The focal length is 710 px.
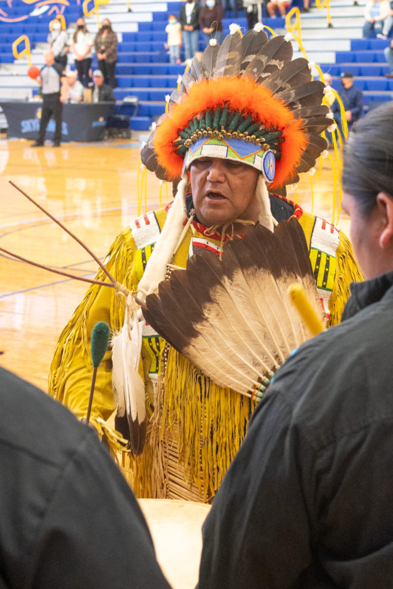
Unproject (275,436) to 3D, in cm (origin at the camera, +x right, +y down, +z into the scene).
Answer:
(9, 17, 84)

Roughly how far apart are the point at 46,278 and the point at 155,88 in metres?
11.1

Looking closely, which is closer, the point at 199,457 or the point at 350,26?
the point at 199,457

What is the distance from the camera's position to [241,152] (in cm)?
191

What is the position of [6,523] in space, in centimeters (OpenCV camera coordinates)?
(-15, 19, 58)

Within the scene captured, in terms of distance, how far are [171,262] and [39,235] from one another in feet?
14.8

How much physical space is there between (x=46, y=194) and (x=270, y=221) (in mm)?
6401

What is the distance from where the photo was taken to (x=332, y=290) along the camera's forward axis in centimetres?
196

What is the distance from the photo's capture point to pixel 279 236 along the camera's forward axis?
72.1 inches

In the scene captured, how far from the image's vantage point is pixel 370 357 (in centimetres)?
80

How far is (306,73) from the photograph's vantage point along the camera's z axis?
196 centimetres

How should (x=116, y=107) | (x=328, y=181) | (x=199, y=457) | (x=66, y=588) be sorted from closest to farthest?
(x=66, y=588) < (x=199, y=457) < (x=328, y=181) < (x=116, y=107)

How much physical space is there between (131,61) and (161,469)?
15.7m

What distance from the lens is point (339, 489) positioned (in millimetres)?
824

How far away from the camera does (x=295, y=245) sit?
1.85 metres

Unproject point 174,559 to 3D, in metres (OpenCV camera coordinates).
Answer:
(-0.04, 0.50, 1.33)

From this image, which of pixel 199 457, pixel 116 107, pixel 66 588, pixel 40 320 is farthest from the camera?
pixel 116 107

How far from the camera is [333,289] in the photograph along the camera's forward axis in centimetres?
196

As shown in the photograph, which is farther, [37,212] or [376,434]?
[37,212]

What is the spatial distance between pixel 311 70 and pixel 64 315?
8.93 feet

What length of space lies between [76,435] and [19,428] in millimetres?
52

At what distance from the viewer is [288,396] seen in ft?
2.74

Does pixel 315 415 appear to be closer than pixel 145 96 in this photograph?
Yes
